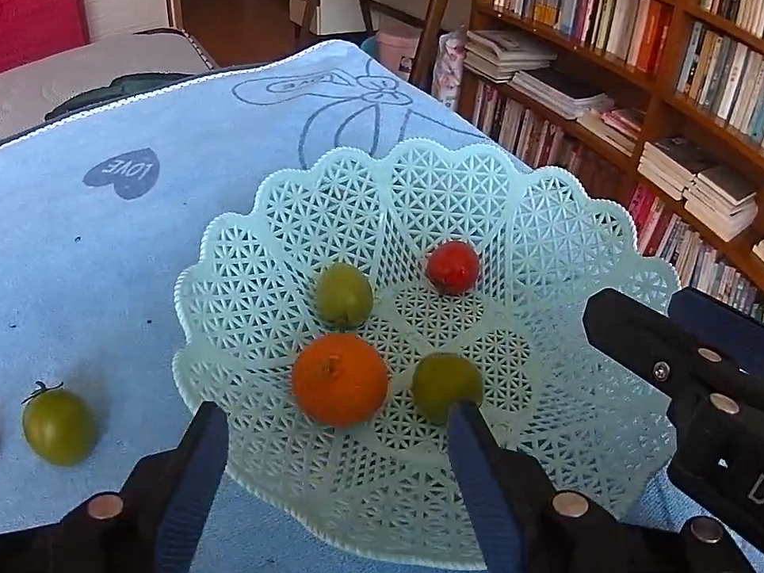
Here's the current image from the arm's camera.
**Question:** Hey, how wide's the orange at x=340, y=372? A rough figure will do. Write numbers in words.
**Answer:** four centimetres

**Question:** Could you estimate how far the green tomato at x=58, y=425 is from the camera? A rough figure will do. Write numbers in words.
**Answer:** seventeen centimetres

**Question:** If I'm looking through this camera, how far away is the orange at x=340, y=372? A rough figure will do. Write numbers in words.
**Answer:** nineteen centimetres

